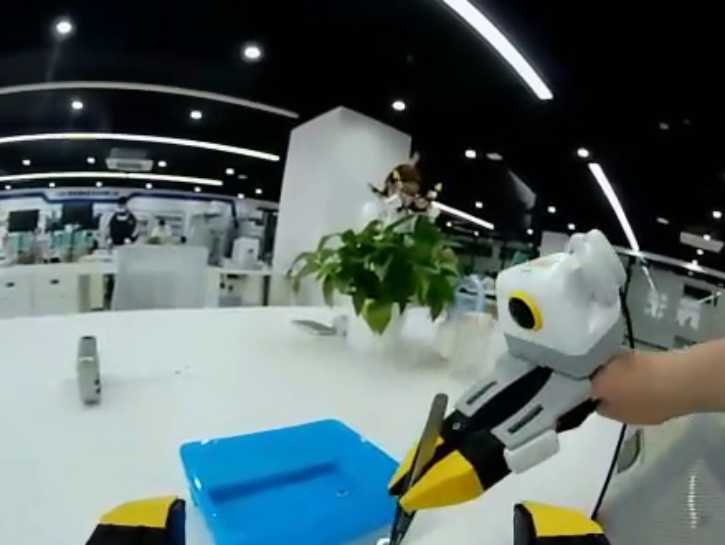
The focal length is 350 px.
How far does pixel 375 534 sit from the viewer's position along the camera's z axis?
0.23 metres

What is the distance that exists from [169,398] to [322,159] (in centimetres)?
279.4

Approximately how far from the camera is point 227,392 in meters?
0.47

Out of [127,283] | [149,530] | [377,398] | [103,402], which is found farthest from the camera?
[127,283]

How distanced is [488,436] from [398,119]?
3.50 m

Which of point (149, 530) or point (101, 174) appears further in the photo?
point (101, 174)

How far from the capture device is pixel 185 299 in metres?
1.52

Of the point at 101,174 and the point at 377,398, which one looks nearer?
the point at 377,398

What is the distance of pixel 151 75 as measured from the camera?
2389mm

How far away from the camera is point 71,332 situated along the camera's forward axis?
60.8 centimetres

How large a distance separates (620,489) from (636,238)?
17.996ft

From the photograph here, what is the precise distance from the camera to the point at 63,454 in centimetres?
22.8

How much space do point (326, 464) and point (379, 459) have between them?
0.242 feet

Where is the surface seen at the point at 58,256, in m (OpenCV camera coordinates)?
(-3.984, -0.438, 3.337)

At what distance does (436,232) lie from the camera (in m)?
0.79

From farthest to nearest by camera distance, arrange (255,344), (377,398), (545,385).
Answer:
(255,344), (377,398), (545,385)

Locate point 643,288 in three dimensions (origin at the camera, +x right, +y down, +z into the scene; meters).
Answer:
(4.349, 0.009, 4.150)

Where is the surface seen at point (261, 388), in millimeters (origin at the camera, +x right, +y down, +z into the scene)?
(-160, 180, 512)

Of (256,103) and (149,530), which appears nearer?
(149,530)

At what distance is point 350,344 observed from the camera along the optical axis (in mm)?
853

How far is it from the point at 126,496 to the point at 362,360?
56.6 centimetres

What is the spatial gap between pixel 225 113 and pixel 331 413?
3.87 m

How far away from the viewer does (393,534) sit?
172 millimetres
